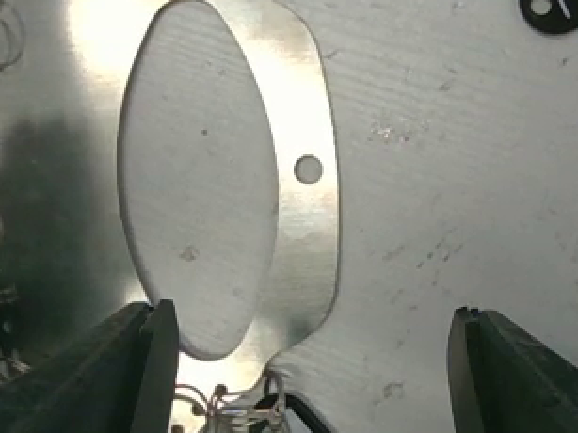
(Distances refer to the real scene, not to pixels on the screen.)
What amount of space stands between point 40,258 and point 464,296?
5.43 inches

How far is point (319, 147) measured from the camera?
0.842 feet

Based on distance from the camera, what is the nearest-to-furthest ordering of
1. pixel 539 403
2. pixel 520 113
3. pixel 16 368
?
1. pixel 539 403
2. pixel 520 113
3. pixel 16 368

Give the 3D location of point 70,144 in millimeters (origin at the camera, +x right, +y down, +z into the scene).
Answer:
(-71, -24, 270)

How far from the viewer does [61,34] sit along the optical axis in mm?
269

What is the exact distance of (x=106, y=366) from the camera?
0.11m

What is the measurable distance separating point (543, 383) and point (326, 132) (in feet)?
0.54

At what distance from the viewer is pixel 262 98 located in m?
0.26

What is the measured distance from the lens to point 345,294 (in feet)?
0.84

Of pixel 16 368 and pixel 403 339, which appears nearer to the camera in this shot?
pixel 403 339

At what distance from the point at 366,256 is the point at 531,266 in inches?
2.00

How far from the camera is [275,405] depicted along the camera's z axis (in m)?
0.26

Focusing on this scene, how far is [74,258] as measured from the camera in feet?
0.89

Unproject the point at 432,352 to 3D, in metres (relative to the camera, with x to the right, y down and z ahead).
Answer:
(0.045, 0.042, 0.253)

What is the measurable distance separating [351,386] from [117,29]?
5.37 inches

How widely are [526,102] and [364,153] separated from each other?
0.05 meters

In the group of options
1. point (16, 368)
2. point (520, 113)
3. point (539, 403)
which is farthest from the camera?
point (16, 368)

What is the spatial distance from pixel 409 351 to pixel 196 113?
0.330 feet

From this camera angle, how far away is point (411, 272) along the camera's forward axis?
25.3cm

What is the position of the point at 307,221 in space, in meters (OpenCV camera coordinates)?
(0.006, 0.002, 0.258)

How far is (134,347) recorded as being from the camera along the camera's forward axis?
0.12m
